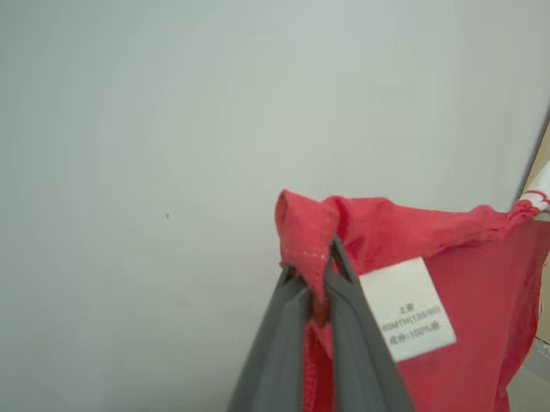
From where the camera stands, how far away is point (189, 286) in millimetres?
475

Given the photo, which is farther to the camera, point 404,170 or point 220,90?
point 404,170

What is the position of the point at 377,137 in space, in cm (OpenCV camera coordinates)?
(20.4, -13.9, 54.1)

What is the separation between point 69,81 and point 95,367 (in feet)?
1.33

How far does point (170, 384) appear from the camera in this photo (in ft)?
1.74

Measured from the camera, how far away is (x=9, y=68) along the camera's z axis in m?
0.29

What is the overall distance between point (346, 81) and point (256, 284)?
397 millimetres

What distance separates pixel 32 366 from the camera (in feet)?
1.34

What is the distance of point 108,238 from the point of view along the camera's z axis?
1.294 ft

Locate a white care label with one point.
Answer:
(408, 309)

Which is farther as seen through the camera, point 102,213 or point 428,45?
point 428,45

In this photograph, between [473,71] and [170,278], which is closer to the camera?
[170,278]

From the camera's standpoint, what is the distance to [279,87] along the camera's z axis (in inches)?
16.56

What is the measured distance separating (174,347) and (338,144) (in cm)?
45.6

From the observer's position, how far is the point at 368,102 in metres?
0.50

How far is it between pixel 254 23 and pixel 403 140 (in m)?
0.38

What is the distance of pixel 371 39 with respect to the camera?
456 millimetres

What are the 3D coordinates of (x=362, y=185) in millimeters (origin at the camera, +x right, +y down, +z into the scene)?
(181, -43, 570)

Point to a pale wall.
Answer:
(142, 143)
